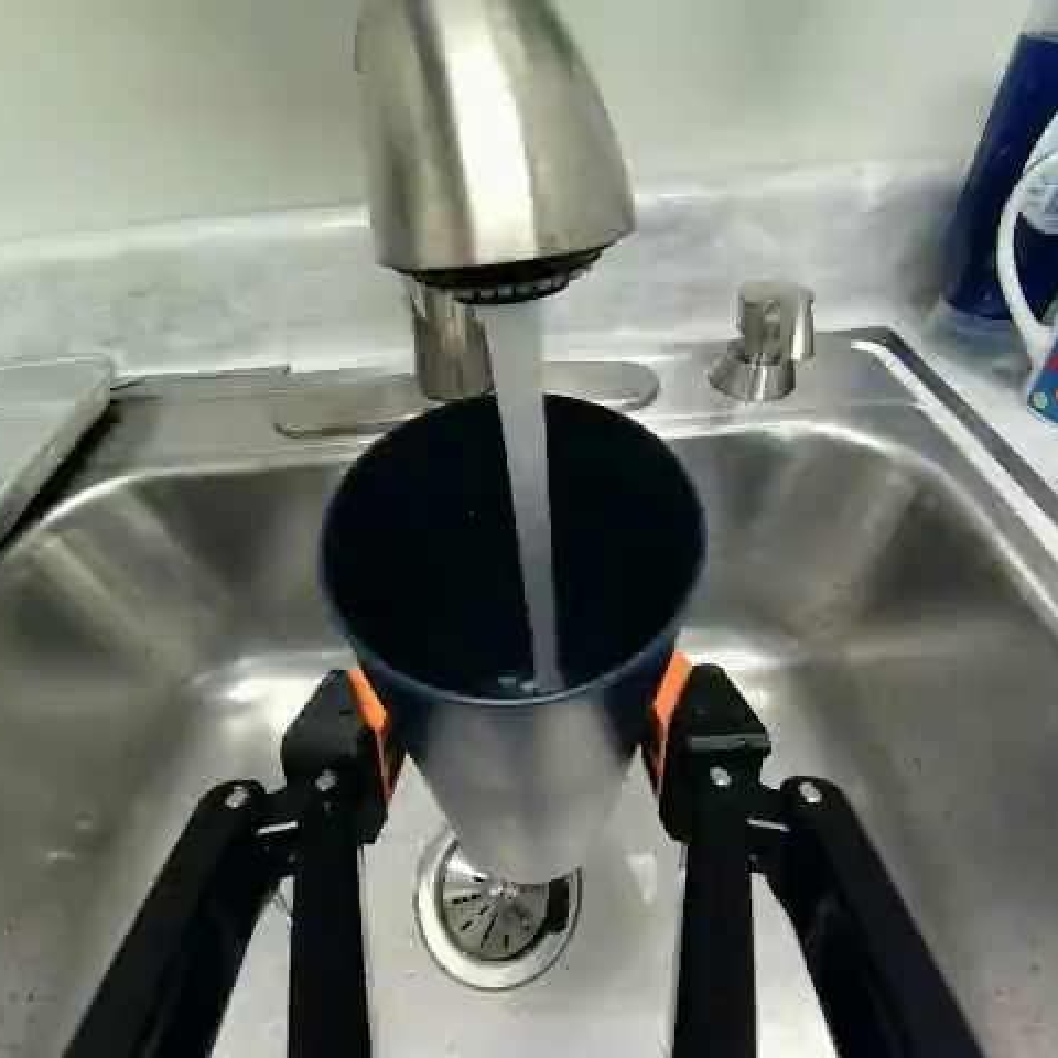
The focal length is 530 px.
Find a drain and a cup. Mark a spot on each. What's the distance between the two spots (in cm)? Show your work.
Drain: at (490, 931), depth ≈ 35.2 cm
Cup: at (437, 483), depth ≈ 14.3 cm
Offset across the image ≈ 27.1 cm
Depth offset = 35.2 - 14.3 = 20.9 cm
Straight-line distance = √(offset across the image² + depth offset²) = √(27.1² + 20.9²) = 34.2 cm
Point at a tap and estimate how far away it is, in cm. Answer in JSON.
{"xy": [494, 166], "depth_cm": 9.0}
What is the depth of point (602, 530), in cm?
15.0
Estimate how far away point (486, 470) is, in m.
0.147
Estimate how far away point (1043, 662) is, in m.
0.232
